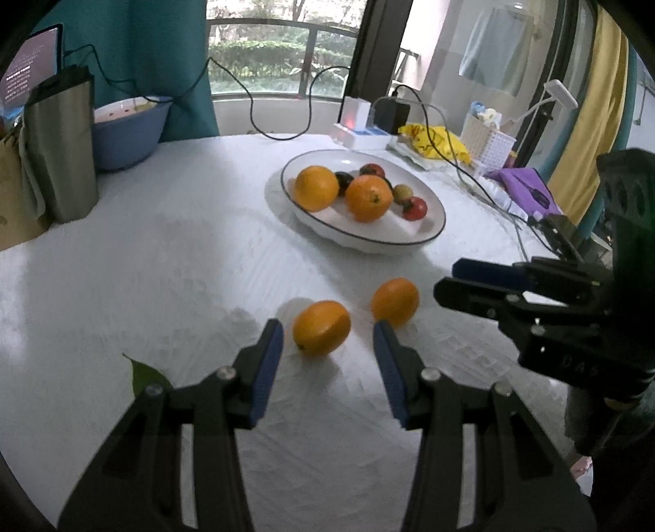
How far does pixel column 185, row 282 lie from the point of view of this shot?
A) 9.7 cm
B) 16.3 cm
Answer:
B
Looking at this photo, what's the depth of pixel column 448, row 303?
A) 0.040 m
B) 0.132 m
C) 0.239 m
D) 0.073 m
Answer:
B
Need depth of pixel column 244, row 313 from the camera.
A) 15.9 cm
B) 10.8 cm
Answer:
A
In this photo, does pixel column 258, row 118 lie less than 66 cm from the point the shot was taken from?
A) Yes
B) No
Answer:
B
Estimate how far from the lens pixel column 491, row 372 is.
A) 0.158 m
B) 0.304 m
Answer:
A
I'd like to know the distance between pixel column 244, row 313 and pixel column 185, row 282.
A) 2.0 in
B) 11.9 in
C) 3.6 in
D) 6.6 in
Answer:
A
